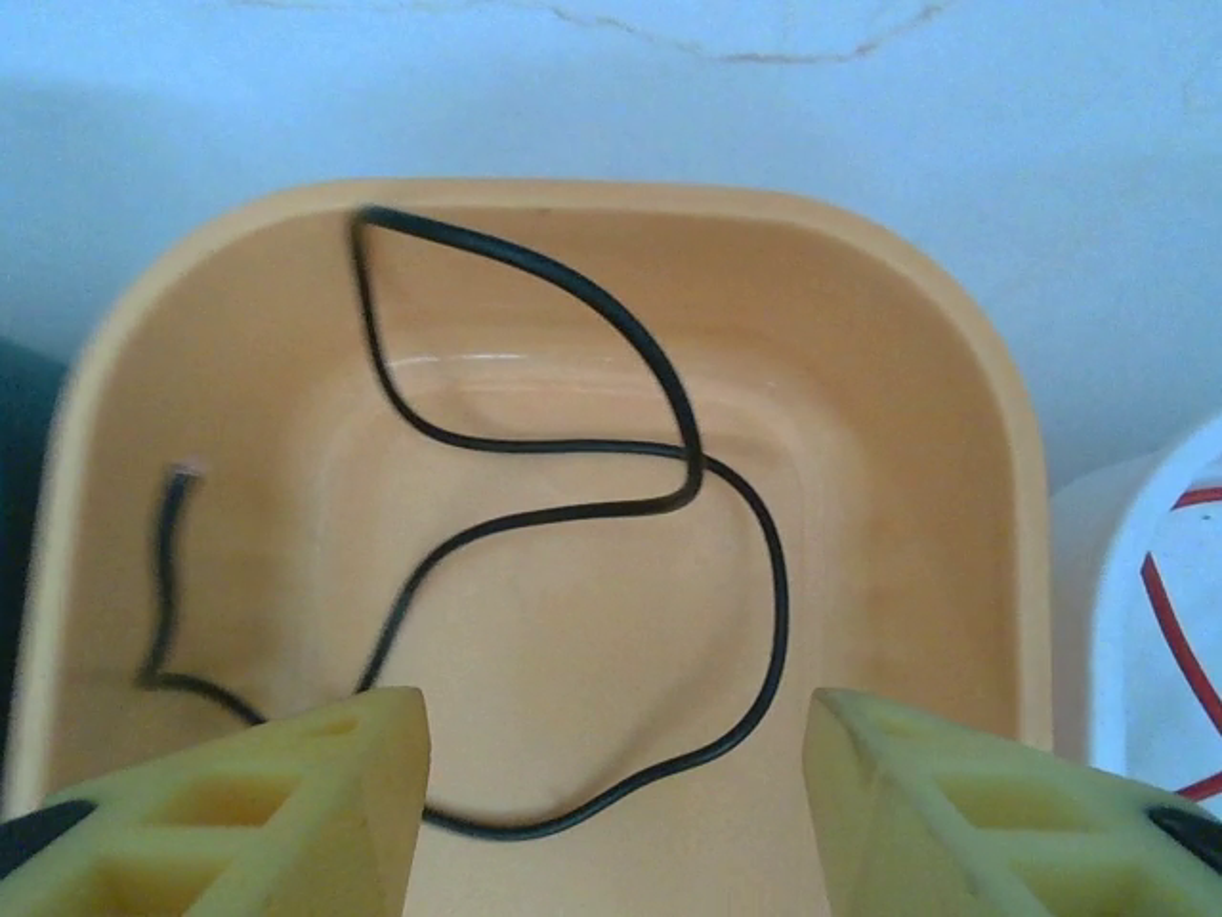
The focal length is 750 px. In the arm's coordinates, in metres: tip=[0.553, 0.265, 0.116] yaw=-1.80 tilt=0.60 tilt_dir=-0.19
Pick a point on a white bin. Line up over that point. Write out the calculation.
White bin: at (1098, 633)
Where the gripper would land: (627, 649)
Gap right in the picture: about 0.073 m
Gap up in the picture: about 0.010 m
Picture right, in the arm's axes = (cos(yaw), sin(yaw)) = (cos(-1.80), sin(-1.80)) = (-0.227, -0.974)
Picture up, in the arm's axes = (-sin(yaw), cos(yaw)) = (0.974, -0.227)
Move = gap right * picture right + gap up * picture up = 0.073 * (-0.227, -0.974) + 0.010 * (0.974, -0.227) = (-0.007, -0.073) m
New position = tip + move = (0.553, 0.265) + (-0.007, -0.073) = (0.546, 0.192) m
Distance to move = sqrt((-0.007)^2 + (-0.073)^2) = 0.073 m
Lined up before moving (within 0.02 m)? 0.073 >= 0.02, so no
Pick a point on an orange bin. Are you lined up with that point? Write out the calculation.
Orange bin: at (917, 365)
Where the gripper would land: (627, 649)
Gap right in the picture: about 0.052 m
Gap up in the picture: about 0.055 m
Picture right, in the arm's axes = (cos(yaw), sin(yaw)) = (cos(-1.80), sin(-1.80)) = (-0.227, -0.974)
Picture up, in the arm's axes = (-sin(yaw), cos(yaw)) = (0.974, -0.227)
Move = gap right * picture right + gap up * picture up = 0.052 * (-0.227, -0.974) + 0.055 * (0.974, -0.227) = (0.042, -0.063) m
New position = tip + move = (0.553, 0.265) + (0.042, -0.063) = (0.595, 0.202) m
Distance to move = sqrt(0.042^2 + (-0.063)^2) = 0.076 m
Lined up (within 0.02 m)? 0.076 >= 0.02, so no
